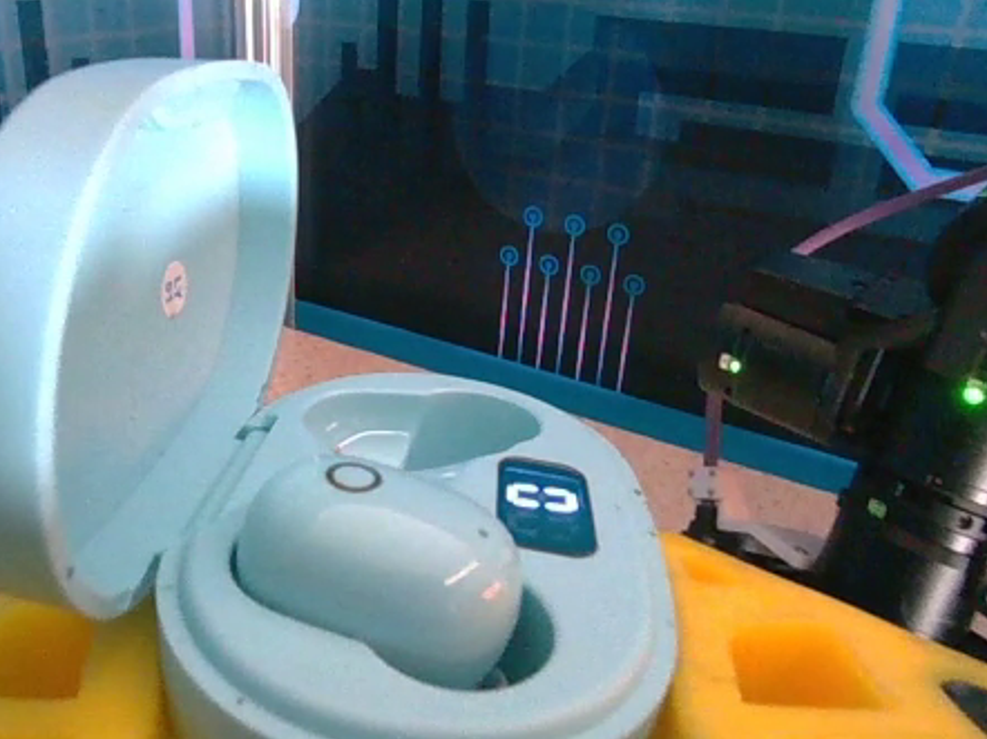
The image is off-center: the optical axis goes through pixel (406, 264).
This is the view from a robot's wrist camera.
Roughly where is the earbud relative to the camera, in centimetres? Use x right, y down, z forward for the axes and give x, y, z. [-0.3, 1.9, 5.7]
